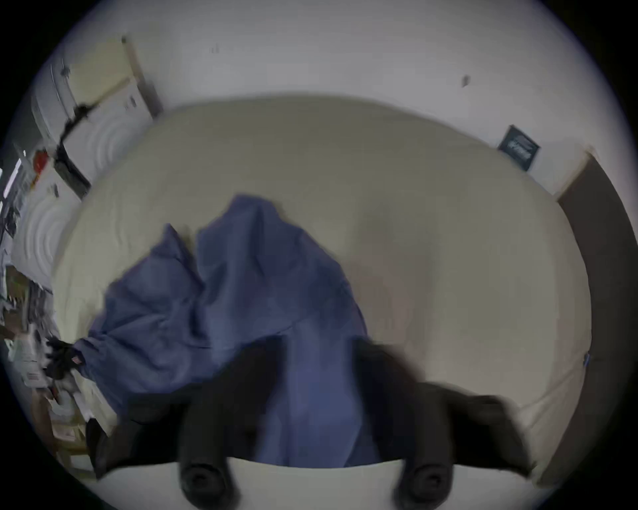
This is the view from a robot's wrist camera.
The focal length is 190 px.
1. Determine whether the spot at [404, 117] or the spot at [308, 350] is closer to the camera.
the spot at [308, 350]
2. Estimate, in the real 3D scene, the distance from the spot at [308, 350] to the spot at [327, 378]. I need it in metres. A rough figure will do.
0.03 metres
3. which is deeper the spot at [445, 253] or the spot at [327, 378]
the spot at [445, 253]
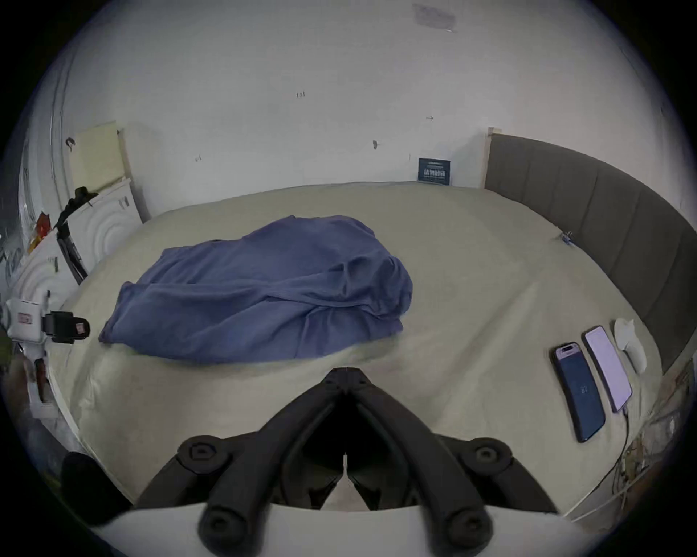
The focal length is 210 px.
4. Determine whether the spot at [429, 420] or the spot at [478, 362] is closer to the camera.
the spot at [429, 420]
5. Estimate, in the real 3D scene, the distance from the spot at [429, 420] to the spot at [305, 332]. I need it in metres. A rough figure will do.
0.16 metres
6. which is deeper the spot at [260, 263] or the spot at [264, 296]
the spot at [260, 263]
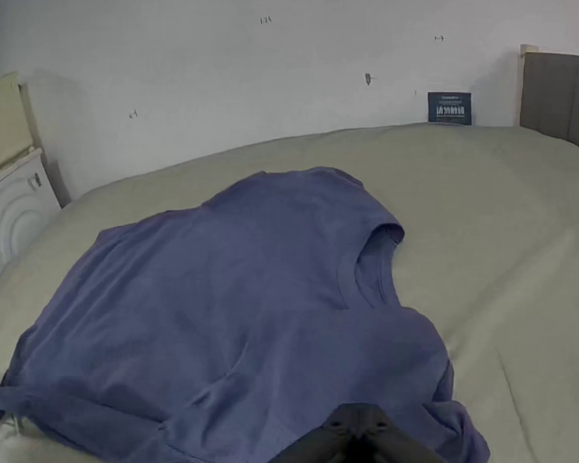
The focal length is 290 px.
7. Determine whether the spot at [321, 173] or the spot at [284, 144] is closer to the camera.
the spot at [321, 173]
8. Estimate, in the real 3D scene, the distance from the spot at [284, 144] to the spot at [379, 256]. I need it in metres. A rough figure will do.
0.74 metres
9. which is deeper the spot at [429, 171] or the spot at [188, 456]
the spot at [429, 171]
